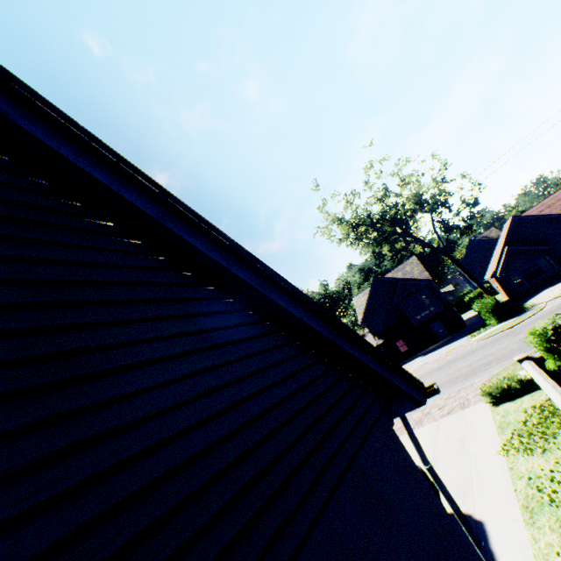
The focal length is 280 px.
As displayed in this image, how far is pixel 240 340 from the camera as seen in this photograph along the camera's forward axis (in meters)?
2.60

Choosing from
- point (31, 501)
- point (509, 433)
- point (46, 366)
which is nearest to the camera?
point (31, 501)

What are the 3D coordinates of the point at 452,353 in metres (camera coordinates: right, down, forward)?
(14.57, 6.19, 23.73)

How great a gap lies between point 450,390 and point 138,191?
18.1 meters

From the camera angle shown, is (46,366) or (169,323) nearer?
(46,366)

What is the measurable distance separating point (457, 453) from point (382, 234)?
2034 cm

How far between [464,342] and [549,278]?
502 inches

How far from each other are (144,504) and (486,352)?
2221 cm

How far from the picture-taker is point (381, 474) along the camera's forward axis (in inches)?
115

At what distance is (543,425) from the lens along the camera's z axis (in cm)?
793

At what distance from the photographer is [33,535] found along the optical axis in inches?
41.8

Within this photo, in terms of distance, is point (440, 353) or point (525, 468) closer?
point (525, 468)

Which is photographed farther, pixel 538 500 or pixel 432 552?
pixel 538 500

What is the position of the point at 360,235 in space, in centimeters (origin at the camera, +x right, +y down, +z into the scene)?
(883, -497, 3088)

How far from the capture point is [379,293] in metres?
38.8

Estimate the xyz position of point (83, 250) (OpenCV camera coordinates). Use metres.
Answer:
(-1.39, -0.21, 1.98)

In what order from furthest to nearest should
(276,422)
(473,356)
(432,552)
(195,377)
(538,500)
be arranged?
(473,356)
(538,500)
(432,552)
(276,422)
(195,377)

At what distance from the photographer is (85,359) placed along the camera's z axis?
1.56 metres

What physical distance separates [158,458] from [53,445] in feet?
1.62

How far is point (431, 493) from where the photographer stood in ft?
11.2

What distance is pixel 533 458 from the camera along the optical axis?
23.0 ft

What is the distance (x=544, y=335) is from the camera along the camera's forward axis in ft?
31.6

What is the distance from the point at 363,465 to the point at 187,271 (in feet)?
8.44
